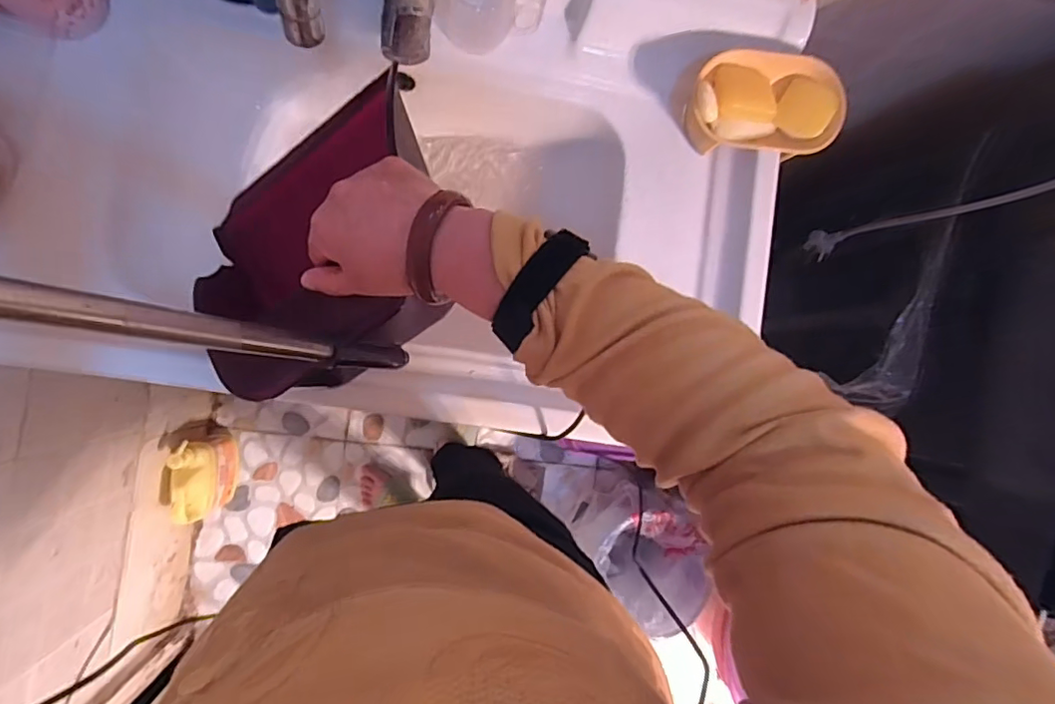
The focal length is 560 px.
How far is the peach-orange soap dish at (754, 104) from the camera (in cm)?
56.8
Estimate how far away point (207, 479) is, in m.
1.097
